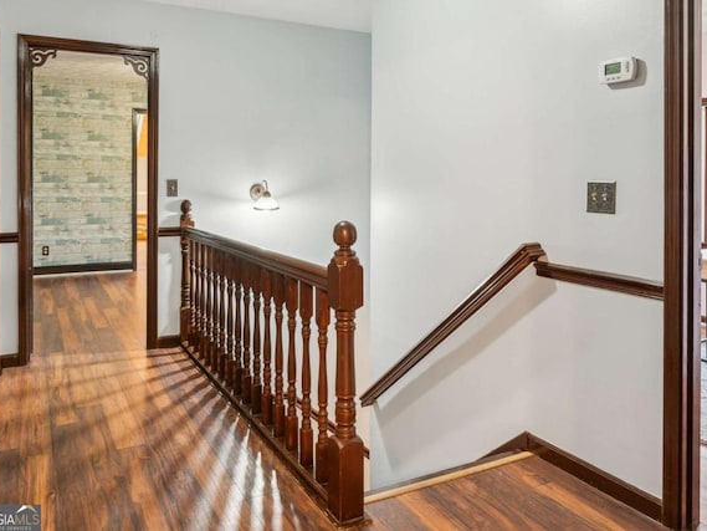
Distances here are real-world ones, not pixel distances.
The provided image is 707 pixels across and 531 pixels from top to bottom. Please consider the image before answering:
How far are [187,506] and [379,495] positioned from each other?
2.15ft

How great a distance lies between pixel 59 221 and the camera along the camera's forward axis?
8425mm

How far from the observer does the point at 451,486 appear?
230 centimetres

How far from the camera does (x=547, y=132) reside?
2468 mm

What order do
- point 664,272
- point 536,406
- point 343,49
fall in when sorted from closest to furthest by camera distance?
point 664,272 < point 536,406 < point 343,49

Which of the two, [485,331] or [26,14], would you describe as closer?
[485,331]

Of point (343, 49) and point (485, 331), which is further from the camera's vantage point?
point (343, 49)

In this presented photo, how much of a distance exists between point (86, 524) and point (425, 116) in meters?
2.35

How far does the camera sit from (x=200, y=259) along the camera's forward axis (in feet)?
13.2

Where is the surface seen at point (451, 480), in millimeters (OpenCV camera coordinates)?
(360, 788, 2348)

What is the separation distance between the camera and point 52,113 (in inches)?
323

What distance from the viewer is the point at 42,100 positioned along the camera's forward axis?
8.09 m

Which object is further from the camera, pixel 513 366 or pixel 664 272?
pixel 513 366

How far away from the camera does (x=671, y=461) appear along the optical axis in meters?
2.01

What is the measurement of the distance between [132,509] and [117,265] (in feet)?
23.4

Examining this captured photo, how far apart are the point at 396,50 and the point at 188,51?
1.67 meters

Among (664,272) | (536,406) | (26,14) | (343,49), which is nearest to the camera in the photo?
(664,272)

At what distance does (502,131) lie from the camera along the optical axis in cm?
272

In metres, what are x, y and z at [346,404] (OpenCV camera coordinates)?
(-0.02, 0.45, 2.10)

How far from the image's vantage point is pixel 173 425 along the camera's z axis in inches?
114

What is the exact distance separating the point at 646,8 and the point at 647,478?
5.01 feet

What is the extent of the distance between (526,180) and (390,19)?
1498mm

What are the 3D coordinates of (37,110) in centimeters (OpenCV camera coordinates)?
(-396, -195, 809)
